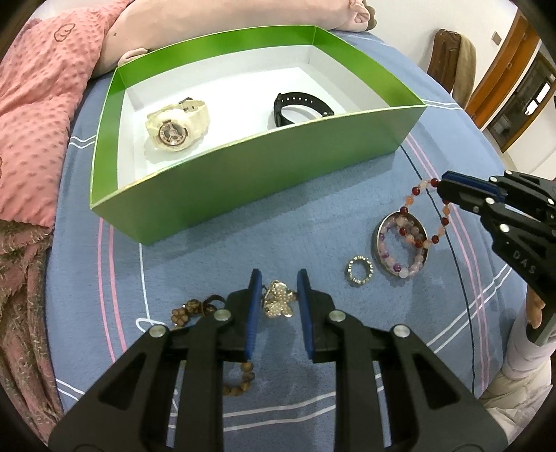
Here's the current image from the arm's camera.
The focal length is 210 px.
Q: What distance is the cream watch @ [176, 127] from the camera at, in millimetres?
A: 158 millimeters
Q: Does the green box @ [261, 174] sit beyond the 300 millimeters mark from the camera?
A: no
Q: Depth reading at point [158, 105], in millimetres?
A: 213 millimeters
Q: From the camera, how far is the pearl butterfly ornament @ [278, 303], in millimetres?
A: 114 millimeters
